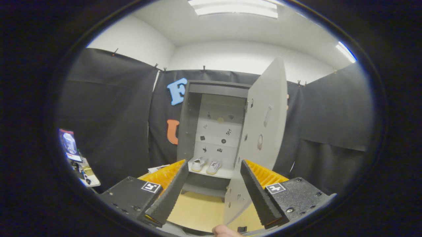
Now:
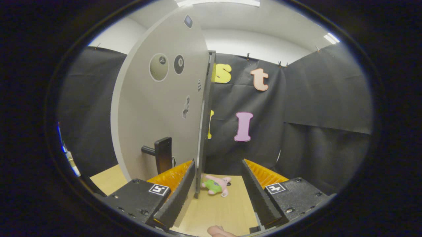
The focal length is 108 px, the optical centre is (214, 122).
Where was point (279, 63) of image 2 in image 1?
[298, 82]
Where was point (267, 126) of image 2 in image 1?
[285, 142]
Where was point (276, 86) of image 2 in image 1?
[295, 105]
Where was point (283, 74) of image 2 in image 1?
[302, 93]
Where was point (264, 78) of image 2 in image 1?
[287, 99]
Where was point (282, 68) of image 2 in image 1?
[301, 88]
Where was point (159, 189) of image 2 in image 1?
on the gripper
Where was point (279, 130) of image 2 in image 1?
[294, 145]
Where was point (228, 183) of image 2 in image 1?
hidden
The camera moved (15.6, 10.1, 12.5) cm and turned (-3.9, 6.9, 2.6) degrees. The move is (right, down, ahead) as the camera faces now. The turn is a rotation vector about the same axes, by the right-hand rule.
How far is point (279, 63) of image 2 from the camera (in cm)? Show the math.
Match in image 1: (298, 82)
Lens distortion: too large to triangulate
Estimated depth ≈ 91.4 cm
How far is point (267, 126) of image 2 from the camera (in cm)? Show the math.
Match in image 1: (285, 142)
Lens distortion: too large to triangulate
Estimated depth ≈ 97.4 cm
